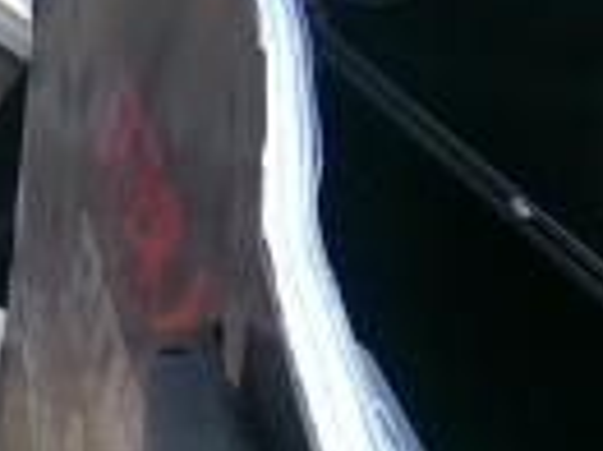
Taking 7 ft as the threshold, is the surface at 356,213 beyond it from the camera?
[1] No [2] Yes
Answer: [1] No
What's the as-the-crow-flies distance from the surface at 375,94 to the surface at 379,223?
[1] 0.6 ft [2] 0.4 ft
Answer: [1] 0.6 ft
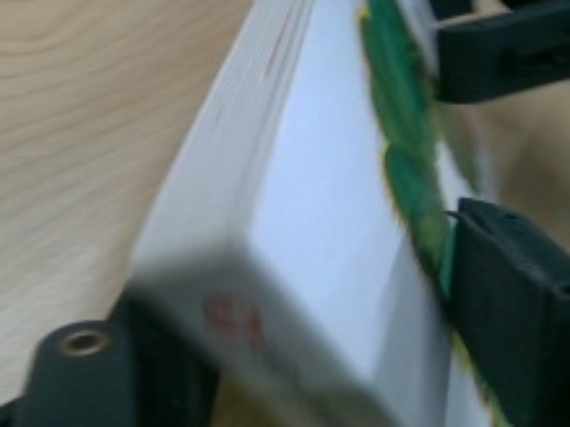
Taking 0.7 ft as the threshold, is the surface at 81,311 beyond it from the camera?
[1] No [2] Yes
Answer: [1] No
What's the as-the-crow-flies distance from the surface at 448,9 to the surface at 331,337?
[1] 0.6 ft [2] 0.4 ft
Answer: [1] 0.6 ft
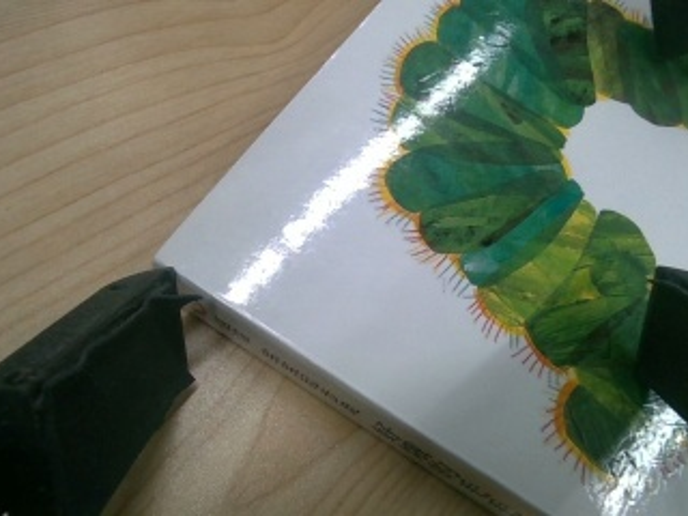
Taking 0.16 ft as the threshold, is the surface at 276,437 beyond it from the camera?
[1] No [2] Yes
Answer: [2] Yes
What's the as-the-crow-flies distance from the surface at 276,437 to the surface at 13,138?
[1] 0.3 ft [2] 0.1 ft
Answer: [1] 0.3 ft
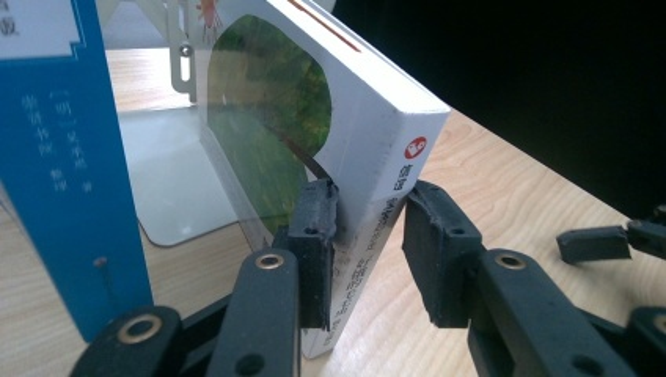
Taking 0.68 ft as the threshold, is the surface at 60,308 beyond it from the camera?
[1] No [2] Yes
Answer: [1] No
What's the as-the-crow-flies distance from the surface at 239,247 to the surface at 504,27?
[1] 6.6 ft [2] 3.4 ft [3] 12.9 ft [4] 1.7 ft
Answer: [2] 3.4 ft
